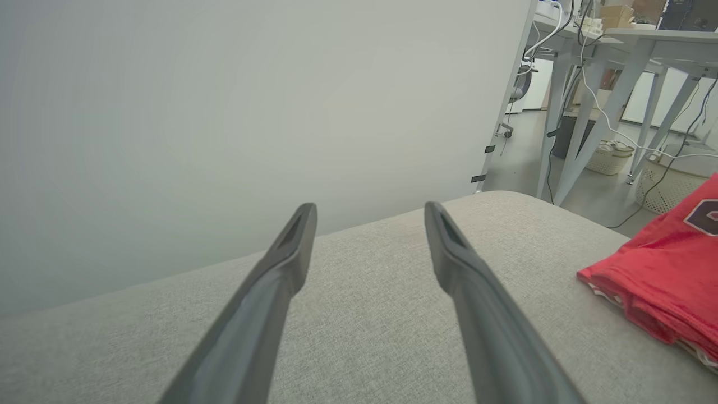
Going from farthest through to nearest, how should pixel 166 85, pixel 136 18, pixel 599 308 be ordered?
pixel 166 85 → pixel 136 18 → pixel 599 308

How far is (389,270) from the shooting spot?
0.32 metres

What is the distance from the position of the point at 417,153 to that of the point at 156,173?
21.08 inches

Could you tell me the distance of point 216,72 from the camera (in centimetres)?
41.0

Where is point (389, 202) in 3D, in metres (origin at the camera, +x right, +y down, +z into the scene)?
(0.080, 0.027, 0.703)

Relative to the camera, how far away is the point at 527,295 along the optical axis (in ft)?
0.97

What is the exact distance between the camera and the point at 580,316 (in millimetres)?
276

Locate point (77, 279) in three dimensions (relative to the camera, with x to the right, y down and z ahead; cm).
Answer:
(-46.2, 14.4, 42.6)

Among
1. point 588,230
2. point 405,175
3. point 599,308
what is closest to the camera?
point 599,308

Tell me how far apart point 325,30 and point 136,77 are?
0.29 metres

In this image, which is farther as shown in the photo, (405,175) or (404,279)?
(405,175)

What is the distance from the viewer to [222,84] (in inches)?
16.58

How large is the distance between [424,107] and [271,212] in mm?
410

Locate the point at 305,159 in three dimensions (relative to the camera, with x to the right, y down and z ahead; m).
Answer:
(-0.104, -0.066, 0.543)

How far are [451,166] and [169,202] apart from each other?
662 millimetres

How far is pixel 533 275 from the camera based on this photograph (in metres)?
0.33

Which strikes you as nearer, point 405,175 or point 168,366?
point 168,366

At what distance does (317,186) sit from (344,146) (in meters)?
0.10

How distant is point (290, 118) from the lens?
493 millimetres

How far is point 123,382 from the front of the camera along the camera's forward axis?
0.613 feet

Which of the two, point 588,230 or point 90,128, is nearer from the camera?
point 90,128

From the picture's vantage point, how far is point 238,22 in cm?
39.4

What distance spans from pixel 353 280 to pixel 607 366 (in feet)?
0.80
